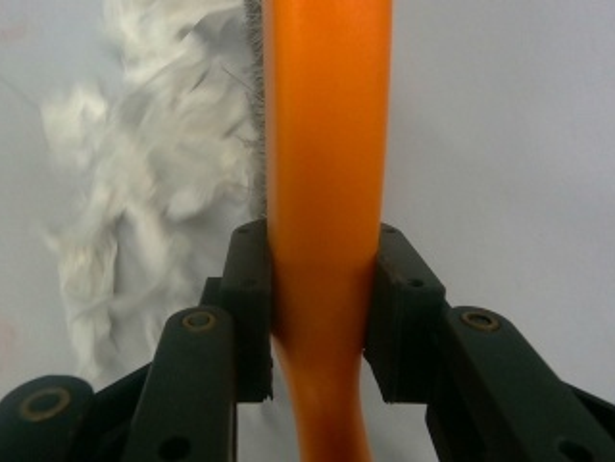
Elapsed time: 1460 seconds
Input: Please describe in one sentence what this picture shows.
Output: A black gripper holds an orange object with grey bristles along its left edge, beside a pile of white scraps on a pale surface.
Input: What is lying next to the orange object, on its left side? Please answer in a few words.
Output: A pile of white scraps
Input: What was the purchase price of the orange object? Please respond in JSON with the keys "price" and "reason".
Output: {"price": null, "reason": "The price cannot be determined from the photo."}
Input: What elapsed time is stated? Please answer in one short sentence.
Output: The stated elapsed time is 1460 seconds.
Input: Compare the depth of pixel (233, 81) and the handle near (329, 164). Which is farther?
Output: pixel (233, 81)
